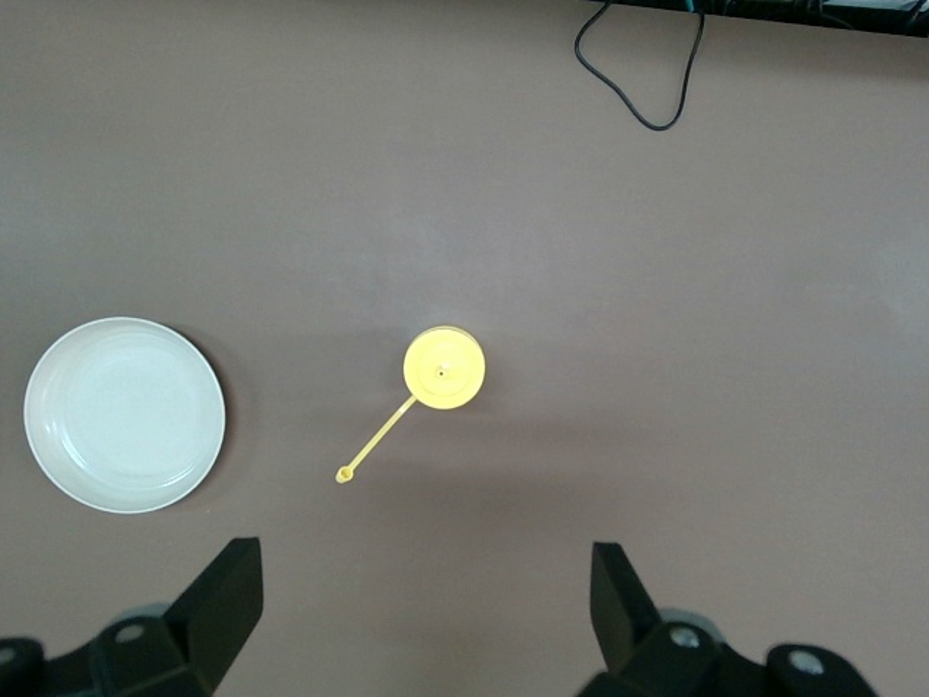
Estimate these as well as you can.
Quick check: width of the white plate at [124, 413]?
Answer:
195 mm.
